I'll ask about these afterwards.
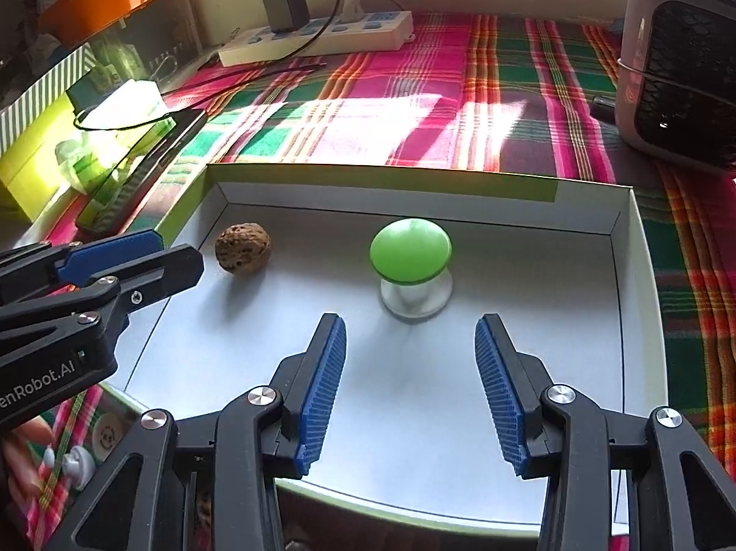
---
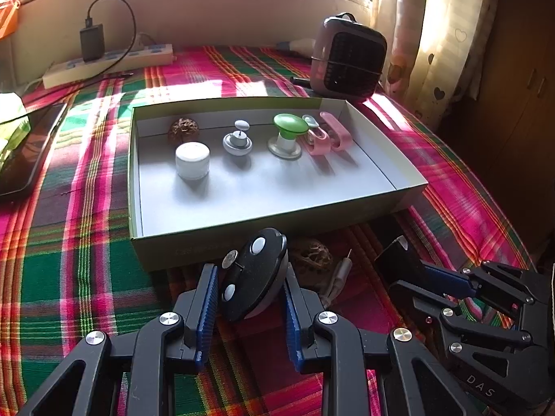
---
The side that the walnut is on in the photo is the left.
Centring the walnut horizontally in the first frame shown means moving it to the right.
